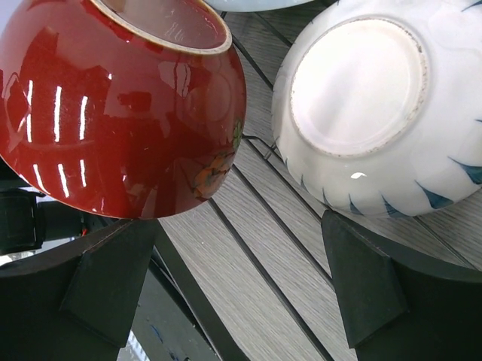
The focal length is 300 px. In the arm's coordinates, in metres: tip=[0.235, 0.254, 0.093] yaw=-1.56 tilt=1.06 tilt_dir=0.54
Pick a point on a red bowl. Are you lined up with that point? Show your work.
Red bowl: at (123, 112)
Where the gripper would land if it went straight down: (314, 204)
Gap right in the image: about 0.007 m, ignoring height (the point only appears left of the landing spot because of the viewpoint)
Gap up in the image: about 0.041 m
Image right, in the arm's axes = (cos(yaw), sin(yaw)) = (cos(-1.56), sin(-1.56)) = (0.011, -1.000)
Image up, in the arm's axes = (-sin(yaw), cos(yaw)) = (1.000, 0.011)
Move = gap right * image right + gap up * image up = 0.007 * (0.011, -1.000) + 0.041 * (1.000, 0.011) = (0.041, -0.007) m
New position = tip + move = (0.235, 0.254) + (0.041, -0.007) = (0.276, 0.247) m
Distance to move = sqrt(0.041^2 + (-0.007)^2) = 0.042 m
Lined up (within 0.02 m)? 0.042 >= 0.02, so no
